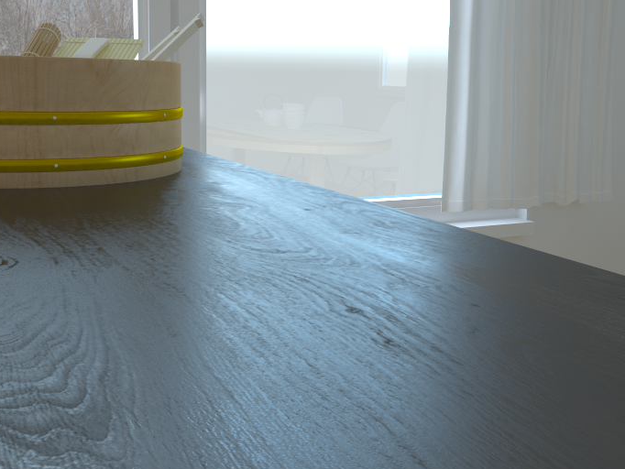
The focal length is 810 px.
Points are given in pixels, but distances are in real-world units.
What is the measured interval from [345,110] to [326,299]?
2.35 metres

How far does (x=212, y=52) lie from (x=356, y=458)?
236 centimetres

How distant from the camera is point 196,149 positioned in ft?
8.27

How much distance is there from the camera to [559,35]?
2915mm

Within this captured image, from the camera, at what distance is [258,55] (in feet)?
8.49

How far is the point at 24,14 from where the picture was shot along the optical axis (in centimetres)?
226

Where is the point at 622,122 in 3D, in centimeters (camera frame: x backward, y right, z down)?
(-323, 126, -45)

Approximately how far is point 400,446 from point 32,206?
1.83ft

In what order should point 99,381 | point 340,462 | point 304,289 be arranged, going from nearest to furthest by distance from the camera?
1. point 340,462
2. point 99,381
3. point 304,289

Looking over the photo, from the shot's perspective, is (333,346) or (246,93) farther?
(246,93)

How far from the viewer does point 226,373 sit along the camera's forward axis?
1.14 ft

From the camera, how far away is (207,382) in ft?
1.11

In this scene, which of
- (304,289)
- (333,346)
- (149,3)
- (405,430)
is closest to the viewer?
(405,430)

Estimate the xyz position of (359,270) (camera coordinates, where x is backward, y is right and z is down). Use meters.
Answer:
(-0.53, 0.03, 0.02)

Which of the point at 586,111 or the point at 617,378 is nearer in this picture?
the point at 617,378

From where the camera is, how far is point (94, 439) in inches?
11.2

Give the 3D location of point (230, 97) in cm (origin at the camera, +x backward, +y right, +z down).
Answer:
(-257, -26, -43)

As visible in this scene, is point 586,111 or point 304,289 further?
point 586,111

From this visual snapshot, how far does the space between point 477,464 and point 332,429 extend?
5cm

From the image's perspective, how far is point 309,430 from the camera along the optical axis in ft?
0.96

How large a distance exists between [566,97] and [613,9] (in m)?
0.40

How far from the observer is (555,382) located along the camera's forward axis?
1.12 feet

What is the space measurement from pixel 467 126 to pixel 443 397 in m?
2.53
